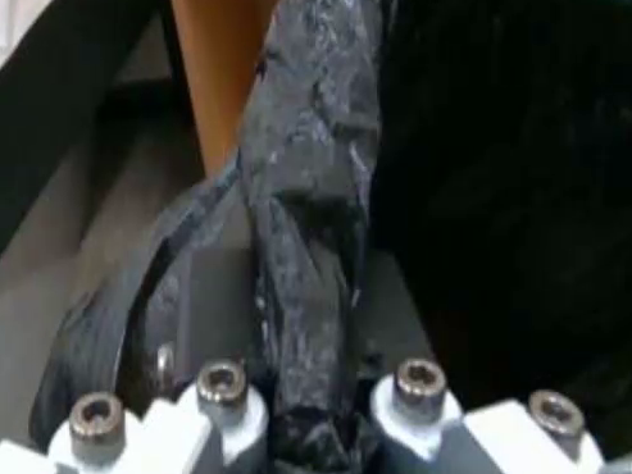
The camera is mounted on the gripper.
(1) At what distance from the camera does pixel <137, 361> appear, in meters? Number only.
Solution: 0.120
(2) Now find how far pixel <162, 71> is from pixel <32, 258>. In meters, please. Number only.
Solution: 0.497
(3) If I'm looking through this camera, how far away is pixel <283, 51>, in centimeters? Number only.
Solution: 12.0
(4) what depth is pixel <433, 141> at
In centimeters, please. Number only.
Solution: 19.5
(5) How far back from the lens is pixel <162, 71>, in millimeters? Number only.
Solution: 1062
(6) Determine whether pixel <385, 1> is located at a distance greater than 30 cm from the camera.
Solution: no
